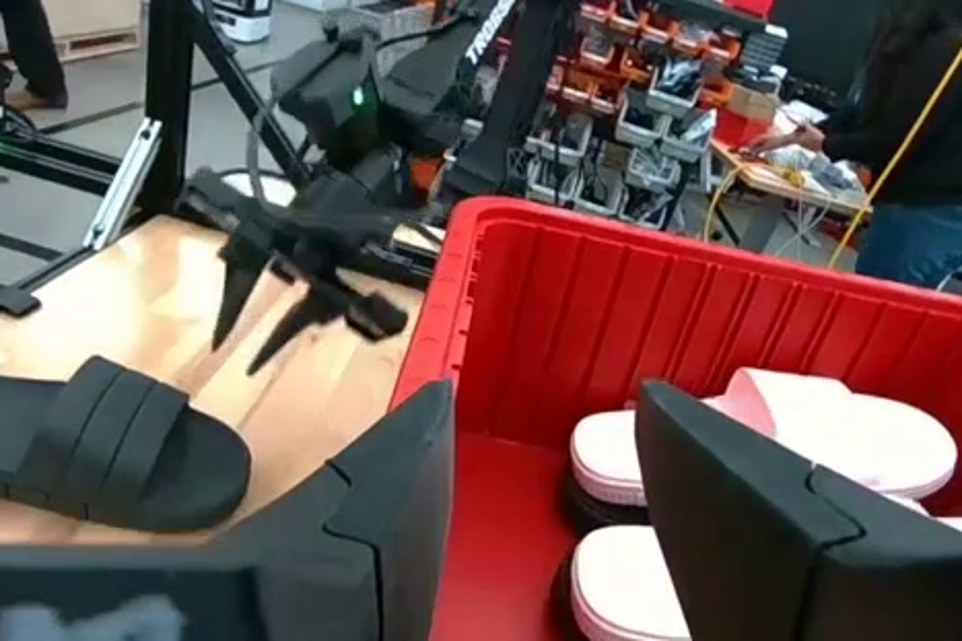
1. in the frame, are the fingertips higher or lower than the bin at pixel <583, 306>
lower
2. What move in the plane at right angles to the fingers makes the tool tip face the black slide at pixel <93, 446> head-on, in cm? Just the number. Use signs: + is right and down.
-23.5, +16.3
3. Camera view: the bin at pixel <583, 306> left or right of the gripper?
right
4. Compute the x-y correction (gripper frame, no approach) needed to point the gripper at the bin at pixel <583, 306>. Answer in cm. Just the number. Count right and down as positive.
+6.9, +13.6
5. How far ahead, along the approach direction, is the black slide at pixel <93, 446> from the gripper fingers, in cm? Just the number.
23.2
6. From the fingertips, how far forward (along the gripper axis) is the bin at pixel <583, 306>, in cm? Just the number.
38.4
